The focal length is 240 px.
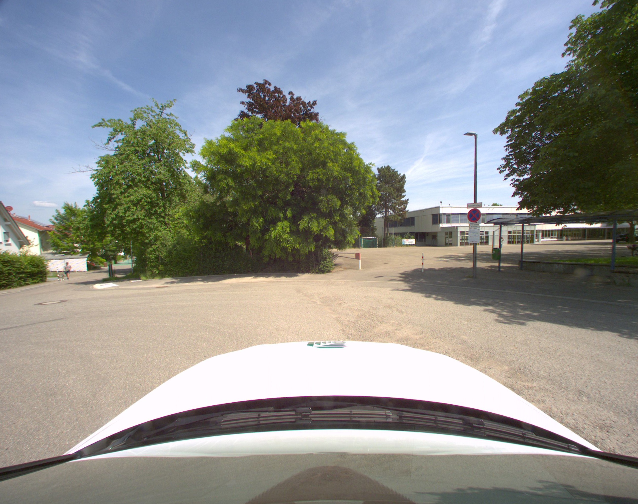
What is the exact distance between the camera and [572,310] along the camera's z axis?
5.39 meters

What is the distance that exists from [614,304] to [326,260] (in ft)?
36.8

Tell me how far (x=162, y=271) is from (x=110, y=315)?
31.7 ft

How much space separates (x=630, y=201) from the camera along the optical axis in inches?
388

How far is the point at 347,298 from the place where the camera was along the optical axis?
7.46 meters

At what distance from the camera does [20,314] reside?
6.94 m

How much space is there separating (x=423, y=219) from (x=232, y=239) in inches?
1898

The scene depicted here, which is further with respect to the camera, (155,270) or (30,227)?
(30,227)

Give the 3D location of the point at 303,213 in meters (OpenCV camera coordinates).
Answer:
(-1.19, -2.16, 14.16)

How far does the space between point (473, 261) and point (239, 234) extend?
16.2m

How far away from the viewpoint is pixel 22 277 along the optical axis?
18.0 m

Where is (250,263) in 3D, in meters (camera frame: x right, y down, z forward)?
(-4.65, 0.79, 15.19)

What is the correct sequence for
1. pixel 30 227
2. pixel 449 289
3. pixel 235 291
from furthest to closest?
pixel 30 227, pixel 235 291, pixel 449 289

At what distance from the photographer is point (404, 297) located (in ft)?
24.0

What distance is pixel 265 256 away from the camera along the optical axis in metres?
14.8

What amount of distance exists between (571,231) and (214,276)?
94.7m

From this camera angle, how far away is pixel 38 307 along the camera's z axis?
8.03m

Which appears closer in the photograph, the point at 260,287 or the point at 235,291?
the point at 235,291

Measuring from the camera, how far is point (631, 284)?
7.18m

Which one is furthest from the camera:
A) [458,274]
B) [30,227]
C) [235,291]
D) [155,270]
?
[30,227]

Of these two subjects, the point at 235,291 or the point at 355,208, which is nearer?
the point at 235,291

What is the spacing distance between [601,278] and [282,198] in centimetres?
1422

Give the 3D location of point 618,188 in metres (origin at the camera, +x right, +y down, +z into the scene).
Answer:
(7.83, -1.63, 6.33)
